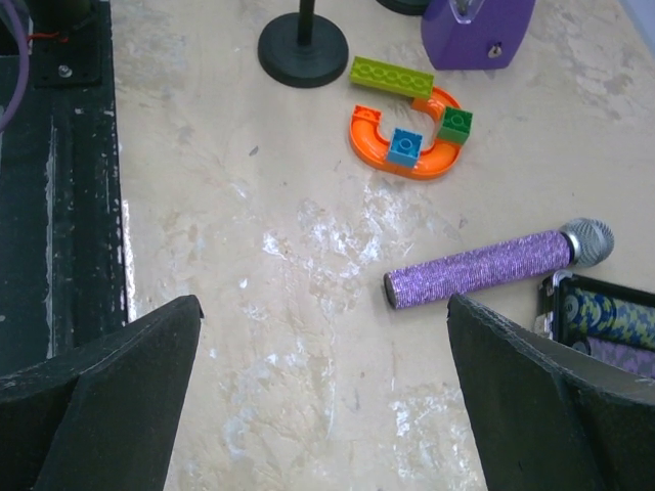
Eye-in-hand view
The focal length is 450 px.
The glittery purple microphone at pixel (530, 256) has a width of 4 centimeters.
The camera is separated from the glittery purple microphone at pixel (530, 256) by 43 centimeters.
